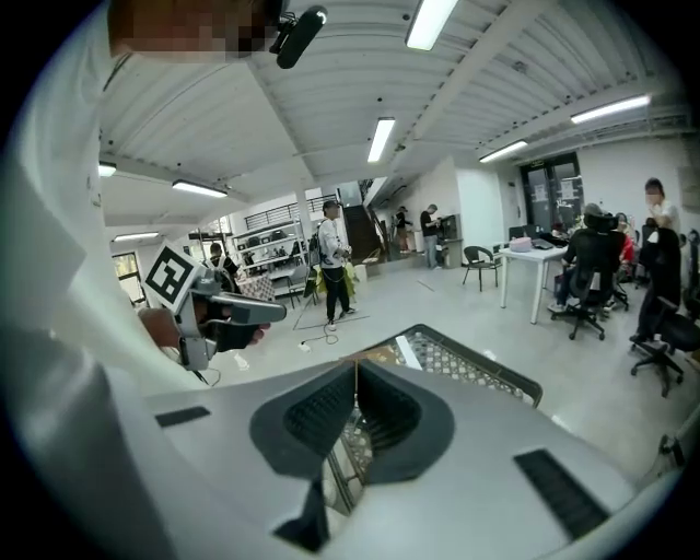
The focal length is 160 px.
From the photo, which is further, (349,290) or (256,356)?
(349,290)

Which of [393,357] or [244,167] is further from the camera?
[244,167]

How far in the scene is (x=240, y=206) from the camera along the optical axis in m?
3.860

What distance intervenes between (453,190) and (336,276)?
3.534 meters

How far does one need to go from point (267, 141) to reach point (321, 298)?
3031 mm

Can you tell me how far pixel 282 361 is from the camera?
5.540 feet

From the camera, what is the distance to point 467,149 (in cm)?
281.8

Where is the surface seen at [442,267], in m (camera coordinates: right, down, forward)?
(2.223, -0.264, 3.948)

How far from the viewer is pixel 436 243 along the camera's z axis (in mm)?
3886

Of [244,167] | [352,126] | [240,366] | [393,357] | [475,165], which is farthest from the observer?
[475,165]

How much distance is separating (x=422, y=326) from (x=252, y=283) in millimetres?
3010

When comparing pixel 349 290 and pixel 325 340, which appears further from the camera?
pixel 349 290

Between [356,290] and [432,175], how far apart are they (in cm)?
379.3

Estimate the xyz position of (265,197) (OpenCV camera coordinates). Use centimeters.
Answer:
(-242.7, -215.8, 385.7)

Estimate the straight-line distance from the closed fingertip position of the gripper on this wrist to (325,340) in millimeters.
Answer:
2063

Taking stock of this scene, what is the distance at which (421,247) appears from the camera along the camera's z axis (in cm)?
516.9

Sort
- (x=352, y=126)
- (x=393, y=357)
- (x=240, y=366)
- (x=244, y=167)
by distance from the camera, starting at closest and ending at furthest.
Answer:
(x=393, y=357), (x=240, y=366), (x=352, y=126), (x=244, y=167)

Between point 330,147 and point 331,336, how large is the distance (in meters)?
3.029

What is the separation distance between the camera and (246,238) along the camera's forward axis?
3815 mm

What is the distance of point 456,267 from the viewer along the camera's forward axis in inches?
146.51

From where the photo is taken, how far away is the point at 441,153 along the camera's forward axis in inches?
121.22

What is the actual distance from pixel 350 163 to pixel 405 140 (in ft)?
4.498

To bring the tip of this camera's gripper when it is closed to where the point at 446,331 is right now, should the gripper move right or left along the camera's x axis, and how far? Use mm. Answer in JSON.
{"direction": "right", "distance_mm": 1018}

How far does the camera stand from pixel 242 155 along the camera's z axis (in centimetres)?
198.1

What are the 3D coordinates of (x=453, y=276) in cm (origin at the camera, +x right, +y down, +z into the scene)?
(208.1, -3.3, 322.4)

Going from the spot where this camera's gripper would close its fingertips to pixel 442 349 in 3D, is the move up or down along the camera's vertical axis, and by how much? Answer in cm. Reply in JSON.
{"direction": "down", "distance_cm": 25.0}

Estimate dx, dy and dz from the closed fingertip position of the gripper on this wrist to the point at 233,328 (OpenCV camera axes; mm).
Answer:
(-171, 21, 96)
